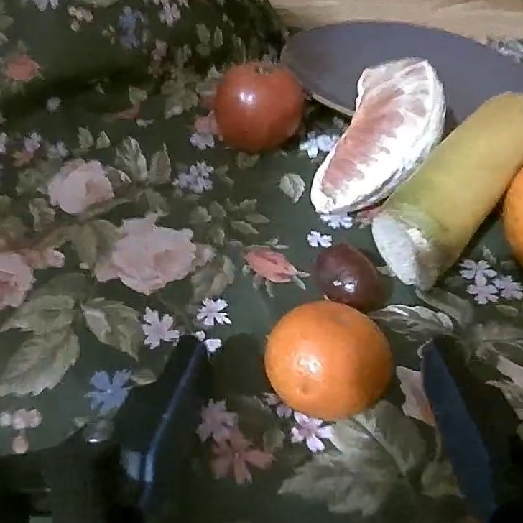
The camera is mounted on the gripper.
Query: Would cropping away the right half of the photo leave the part of the floral cloth near (29,271) in it?
Result: yes
Query: A card covers exactly one half of the image, left or right. Which half must it be if the part of the floral cloth near (29,271) is hidden?
Result: left
